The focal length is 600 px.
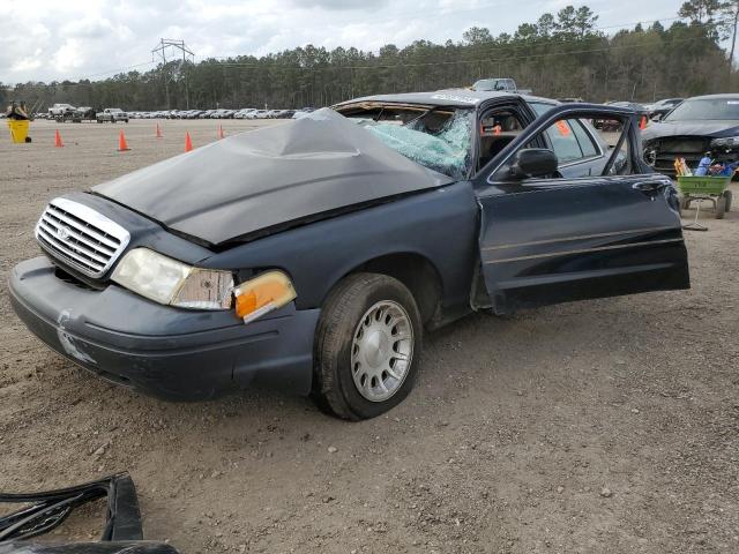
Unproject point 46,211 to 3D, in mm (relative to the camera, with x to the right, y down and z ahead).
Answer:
(-1672, -338, 3107)

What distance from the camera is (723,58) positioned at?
239 feet

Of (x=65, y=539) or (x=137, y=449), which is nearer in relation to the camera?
(x=65, y=539)

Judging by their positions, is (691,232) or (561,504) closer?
(561,504)

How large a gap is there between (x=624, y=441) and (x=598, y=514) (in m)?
0.62

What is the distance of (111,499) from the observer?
88.2 inches

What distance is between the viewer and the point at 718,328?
4.34 meters

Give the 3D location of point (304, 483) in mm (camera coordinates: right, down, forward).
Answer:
(-280, 885, 2576)

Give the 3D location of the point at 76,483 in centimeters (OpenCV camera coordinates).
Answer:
(-123, 87, 252)

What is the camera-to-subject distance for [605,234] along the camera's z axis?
12.5ft

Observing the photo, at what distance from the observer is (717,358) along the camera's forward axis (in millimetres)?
3844

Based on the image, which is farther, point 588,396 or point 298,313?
point 588,396

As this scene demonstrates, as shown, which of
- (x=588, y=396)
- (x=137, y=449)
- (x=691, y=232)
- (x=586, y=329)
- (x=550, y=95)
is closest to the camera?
(x=137, y=449)

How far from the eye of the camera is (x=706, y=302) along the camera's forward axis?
16.0 feet

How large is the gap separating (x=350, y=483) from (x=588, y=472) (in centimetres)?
106

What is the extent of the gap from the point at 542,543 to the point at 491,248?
1.59 metres

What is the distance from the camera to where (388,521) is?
2.36 m

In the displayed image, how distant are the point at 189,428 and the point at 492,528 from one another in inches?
59.1

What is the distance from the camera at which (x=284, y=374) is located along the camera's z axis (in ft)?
8.46

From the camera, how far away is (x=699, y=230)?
25.2 ft

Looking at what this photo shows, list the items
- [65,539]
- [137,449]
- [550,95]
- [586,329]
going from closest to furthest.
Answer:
[65,539] → [137,449] → [586,329] → [550,95]

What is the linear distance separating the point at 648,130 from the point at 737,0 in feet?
269

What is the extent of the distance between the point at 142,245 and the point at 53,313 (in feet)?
1.65
